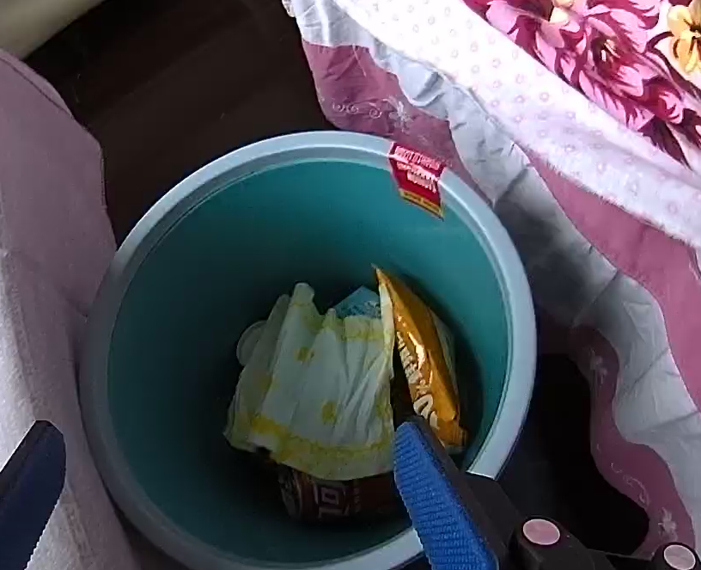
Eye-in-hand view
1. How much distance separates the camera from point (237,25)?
987 mm.
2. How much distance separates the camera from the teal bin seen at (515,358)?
218 mm.
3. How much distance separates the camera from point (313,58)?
502 mm.
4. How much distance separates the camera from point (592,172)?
200 mm.
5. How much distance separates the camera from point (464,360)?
357 mm.
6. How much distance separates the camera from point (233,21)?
995 mm.
